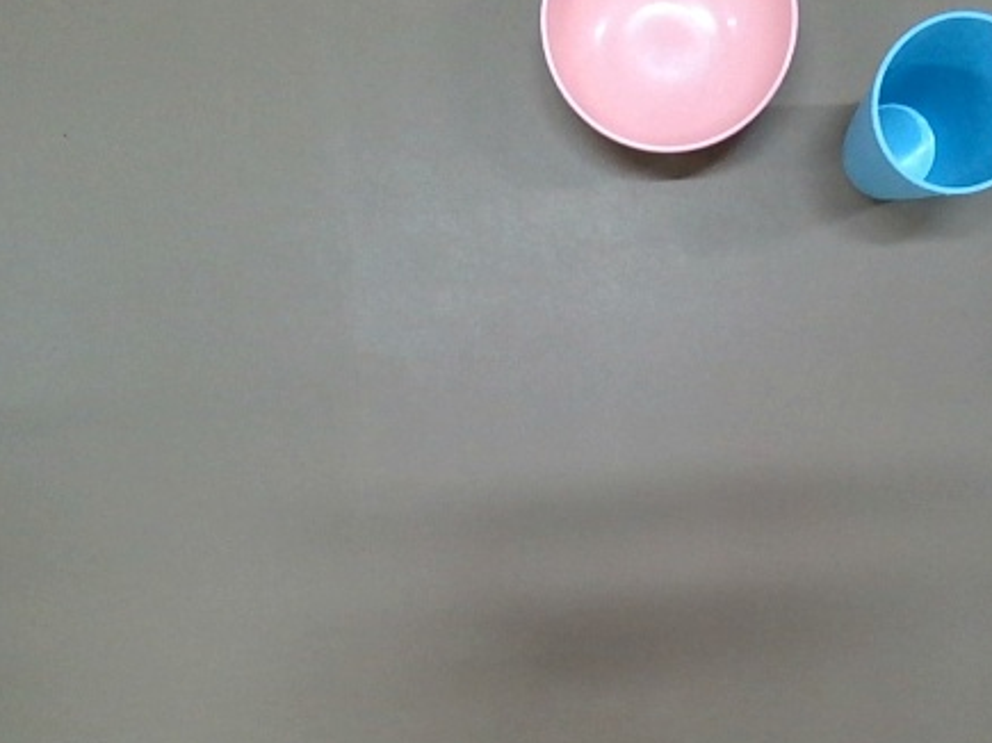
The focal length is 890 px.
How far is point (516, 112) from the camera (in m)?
0.523
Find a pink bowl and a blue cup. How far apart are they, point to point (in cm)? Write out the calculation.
Pink bowl: pixel (669, 12), depth ≈ 50.0 cm
Blue cup: pixel (949, 119), depth ≈ 49.4 cm
Difference in the image plane ≈ 17.0 cm
Depth difference = 50.0 - 49.4 = 0.6 cm
Straight-line distance = √(difference in the image plane² + depth difference²) = √(17.0² + 0.6²) = 17.0 cm
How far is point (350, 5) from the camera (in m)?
0.517
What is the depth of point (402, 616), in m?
0.564
